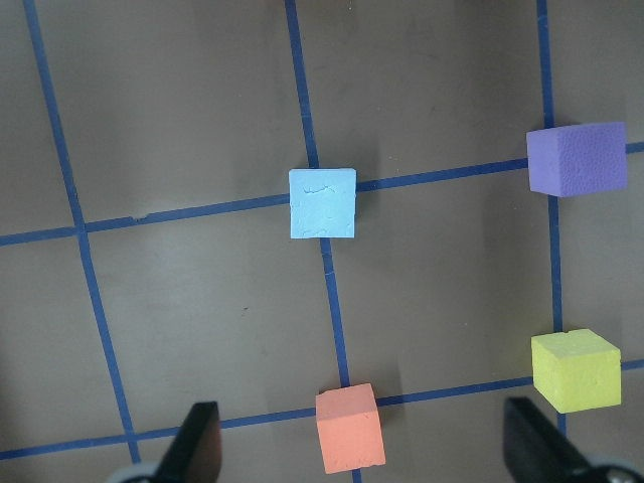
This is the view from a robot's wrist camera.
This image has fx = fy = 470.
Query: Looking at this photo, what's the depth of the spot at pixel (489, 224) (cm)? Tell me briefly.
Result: 48.1 centimetres, roughly.
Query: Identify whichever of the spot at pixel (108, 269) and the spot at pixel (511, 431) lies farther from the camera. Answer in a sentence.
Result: The spot at pixel (108, 269) lies farther out.
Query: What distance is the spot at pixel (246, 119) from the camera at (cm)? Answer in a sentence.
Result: Its depth is about 45.6 centimetres.
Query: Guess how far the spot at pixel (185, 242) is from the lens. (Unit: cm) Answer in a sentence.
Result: The depth is 47.8 centimetres.
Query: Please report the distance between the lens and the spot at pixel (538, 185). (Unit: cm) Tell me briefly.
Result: 45.5 centimetres or so.
